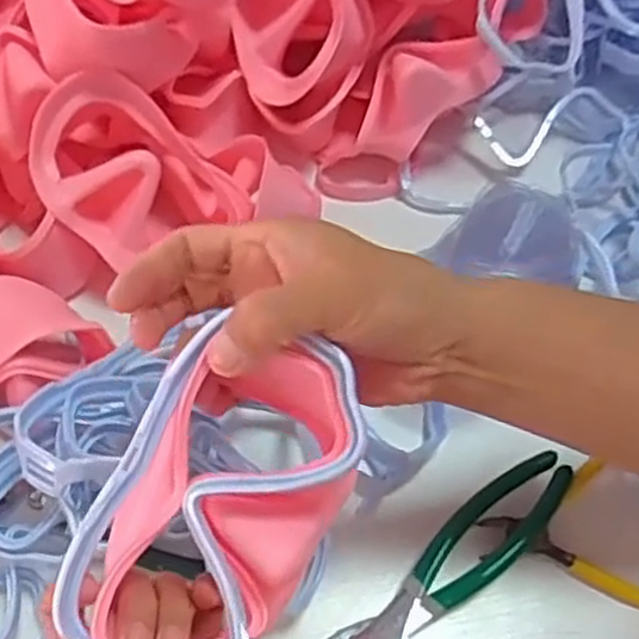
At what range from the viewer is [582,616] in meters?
0.445

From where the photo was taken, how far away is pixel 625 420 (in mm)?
348

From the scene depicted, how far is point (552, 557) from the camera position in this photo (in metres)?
0.458

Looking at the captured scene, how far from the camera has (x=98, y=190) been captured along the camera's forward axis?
49.4 cm

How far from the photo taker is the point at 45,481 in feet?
1.252

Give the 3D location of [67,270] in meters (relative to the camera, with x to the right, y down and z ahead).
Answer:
(-0.158, -0.029, 0.510)

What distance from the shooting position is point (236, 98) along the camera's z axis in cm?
55.1

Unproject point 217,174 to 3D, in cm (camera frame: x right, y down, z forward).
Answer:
(-6.6, -8.5, 53.3)

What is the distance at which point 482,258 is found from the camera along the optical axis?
517 millimetres

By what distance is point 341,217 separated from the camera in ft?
1.911

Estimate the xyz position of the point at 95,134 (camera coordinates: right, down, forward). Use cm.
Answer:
(-14.8, -11.6, 55.3)

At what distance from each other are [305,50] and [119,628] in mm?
422

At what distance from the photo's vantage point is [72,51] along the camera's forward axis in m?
0.470
